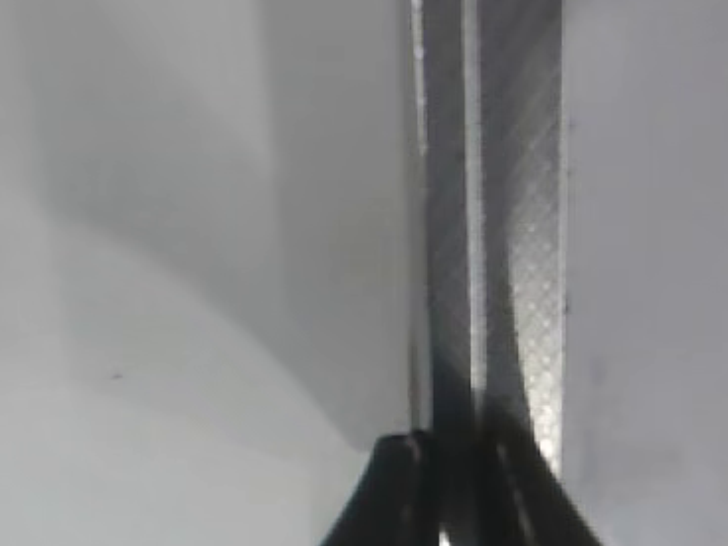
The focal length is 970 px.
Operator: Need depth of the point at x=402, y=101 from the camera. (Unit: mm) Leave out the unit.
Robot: 112
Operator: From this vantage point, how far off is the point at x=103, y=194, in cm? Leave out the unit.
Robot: 11.6
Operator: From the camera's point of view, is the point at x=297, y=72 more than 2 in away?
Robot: yes
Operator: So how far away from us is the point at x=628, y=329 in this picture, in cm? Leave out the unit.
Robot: 12.3
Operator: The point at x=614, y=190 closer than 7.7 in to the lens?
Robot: yes
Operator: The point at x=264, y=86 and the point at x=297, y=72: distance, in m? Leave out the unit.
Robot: 0.004
